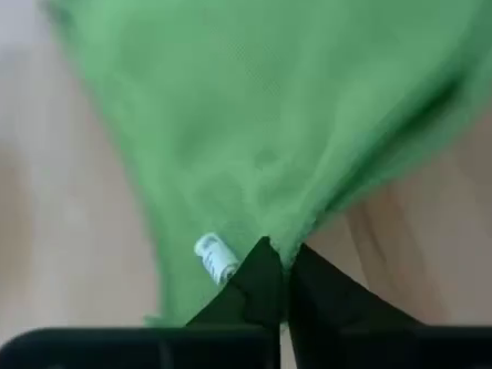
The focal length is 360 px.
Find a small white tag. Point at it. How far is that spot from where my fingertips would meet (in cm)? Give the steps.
Where the fingertips would meet: at (281, 255), depth: about 11.0 cm
Small white tag: at (213, 257), depth: about 14.5 cm
Ahead = object depth - fingertip depth = 14.5 - 11.0 = 3.5 cm
Right of the fingertips: about -2.4 cm
Down from the fingertips: about 0.7 cm
Total distance = sqrt(ahead^2 + right^2 + down^2) = sqrt(3.5^2 + (-2.4)^2 + 0.7^2) = 4.3 cm
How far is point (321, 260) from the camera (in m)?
0.087
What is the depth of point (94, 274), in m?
0.191
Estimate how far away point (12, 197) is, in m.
0.231
